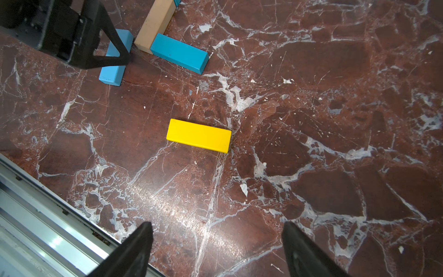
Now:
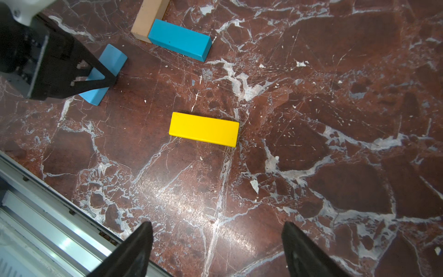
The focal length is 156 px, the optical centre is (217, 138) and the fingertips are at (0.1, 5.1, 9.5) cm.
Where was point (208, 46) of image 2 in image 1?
[205, 60]
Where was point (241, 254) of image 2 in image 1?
[230, 253]
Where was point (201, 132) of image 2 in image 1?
[197, 138]
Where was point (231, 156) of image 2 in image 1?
[223, 161]
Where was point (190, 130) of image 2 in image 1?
[186, 136]
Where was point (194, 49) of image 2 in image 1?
[192, 62]
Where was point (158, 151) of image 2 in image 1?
[155, 154]
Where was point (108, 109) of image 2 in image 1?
[108, 113]
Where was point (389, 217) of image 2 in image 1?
[360, 219]
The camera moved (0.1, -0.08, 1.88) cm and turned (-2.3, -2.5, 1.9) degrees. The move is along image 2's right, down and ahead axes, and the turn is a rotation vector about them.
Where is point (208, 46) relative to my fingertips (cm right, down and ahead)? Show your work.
Same point in image 1: (205, 60)
Lens distortion: small
Corrected for the turn = (205, 60) rotated by (2.3, 2.5, -1.9) degrees = (209, 53)
Shift in y = 53 - 46 = 7 px, too small to triangulate
Depth: about 21.9 cm
Right of the camera: about -1.2 cm
Down from the camera: about -12.1 cm
Offset = (right, down, depth) - fingertips = (-1.2, -12.1, 21.9) - (0.1, 5.1, 9.5) = (-1.3, -17.2, 12.4) cm
If I closed now, would that point be between the fingertips? no
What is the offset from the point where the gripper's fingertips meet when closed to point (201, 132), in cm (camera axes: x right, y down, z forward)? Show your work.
Same point in image 1: (197, 138)
Lens distortion: small
Corrected for the turn = (197, 138) rotated by (2.3, 2.5, -1.9) degrees = (204, 132)
Shift in x = 204 - 201 = 3 px, too small to triangulate
Depth: about 20.3 cm
Right of the camera = (x - centre x) * depth / focal length = (201 - 217) * 20.3 / 156 = -2.1 cm
Down from the camera = (y - centre y) * depth / focal length = (132 - 138) * 20.3 / 156 = -0.8 cm
Offset = (right, down, depth) - fingertips = (-2.1, -0.8, 20.3) - (0.1, 5.1, 9.5) = (-2.2, -5.9, 10.8) cm
If I closed now, would that point be between the fingertips? no
